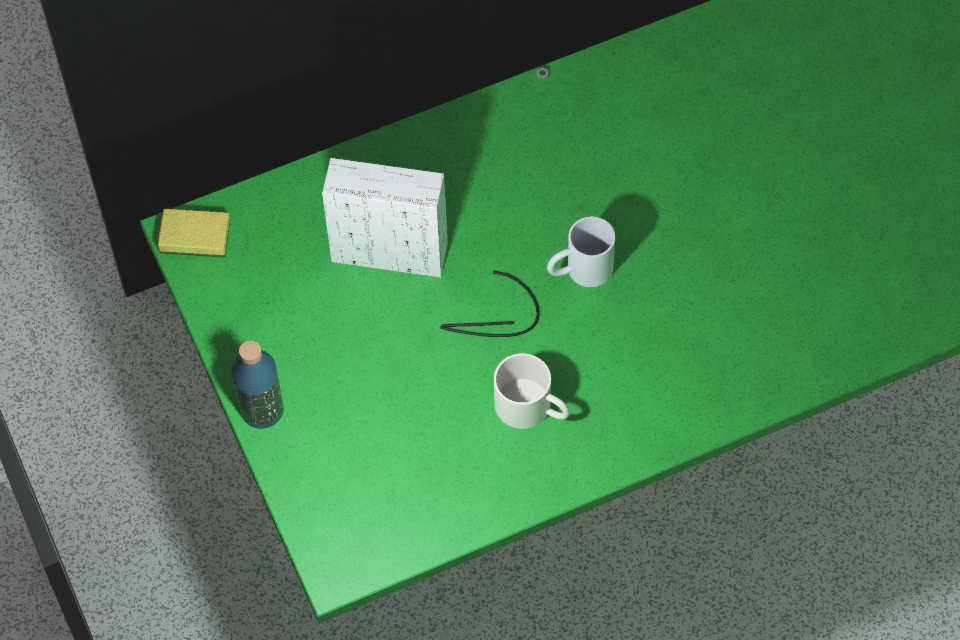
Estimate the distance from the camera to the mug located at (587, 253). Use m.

Roughly 3.83 meters

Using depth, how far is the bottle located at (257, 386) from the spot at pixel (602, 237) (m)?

Roughly 0.57 meters

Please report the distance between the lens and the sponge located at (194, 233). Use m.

Roughly 3.83 meters

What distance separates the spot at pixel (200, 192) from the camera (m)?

Roughly 4.55 meters

